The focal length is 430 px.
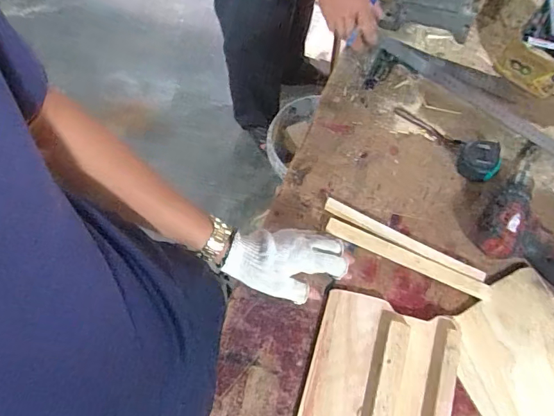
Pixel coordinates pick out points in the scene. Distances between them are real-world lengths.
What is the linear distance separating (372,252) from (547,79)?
402 millimetres

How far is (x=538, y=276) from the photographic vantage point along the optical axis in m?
0.593

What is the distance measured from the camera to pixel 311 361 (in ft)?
1.873

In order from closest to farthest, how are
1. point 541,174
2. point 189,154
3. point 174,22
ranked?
point 541,174 → point 189,154 → point 174,22

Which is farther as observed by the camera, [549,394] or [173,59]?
[173,59]

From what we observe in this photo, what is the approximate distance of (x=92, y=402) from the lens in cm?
29.6

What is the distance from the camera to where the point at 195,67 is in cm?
166.8

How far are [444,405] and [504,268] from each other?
223 millimetres

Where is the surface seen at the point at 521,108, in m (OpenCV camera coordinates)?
(0.405, -0.164, 0.700)

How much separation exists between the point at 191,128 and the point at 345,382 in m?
1.236

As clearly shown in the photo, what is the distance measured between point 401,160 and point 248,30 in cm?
67.7

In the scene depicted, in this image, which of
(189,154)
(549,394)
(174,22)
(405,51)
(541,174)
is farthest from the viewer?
(174,22)

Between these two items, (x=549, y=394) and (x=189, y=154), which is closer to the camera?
(x=549, y=394)

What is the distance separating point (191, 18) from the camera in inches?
69.21

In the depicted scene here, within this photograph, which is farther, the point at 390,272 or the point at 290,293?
the point at 390,272

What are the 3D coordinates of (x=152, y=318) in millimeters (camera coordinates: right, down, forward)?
(-101, 90, 358)

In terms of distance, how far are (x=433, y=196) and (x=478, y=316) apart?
192 millimetres

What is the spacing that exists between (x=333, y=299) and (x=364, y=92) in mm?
360

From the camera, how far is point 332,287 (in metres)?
0.608

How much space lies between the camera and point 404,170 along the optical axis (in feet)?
2.227

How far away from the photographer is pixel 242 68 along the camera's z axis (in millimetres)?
1312

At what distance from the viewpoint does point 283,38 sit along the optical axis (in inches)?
46.07

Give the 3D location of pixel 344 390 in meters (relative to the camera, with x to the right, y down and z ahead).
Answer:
(0.087, 0.237, 0.547)
